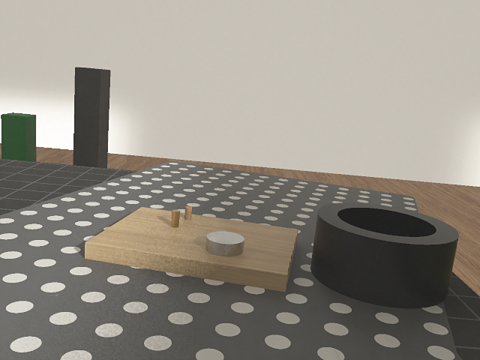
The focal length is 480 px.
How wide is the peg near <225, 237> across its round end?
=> 1.2 inches
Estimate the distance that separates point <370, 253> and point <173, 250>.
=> 5.8 inches
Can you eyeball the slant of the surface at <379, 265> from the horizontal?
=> 90°
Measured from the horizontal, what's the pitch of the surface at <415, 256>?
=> 90°
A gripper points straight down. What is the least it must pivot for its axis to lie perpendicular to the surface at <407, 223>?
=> 90°
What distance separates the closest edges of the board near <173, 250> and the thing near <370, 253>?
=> 0.6 inches
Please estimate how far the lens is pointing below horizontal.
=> 12°
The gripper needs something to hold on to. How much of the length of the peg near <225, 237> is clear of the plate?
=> 0.4 inches
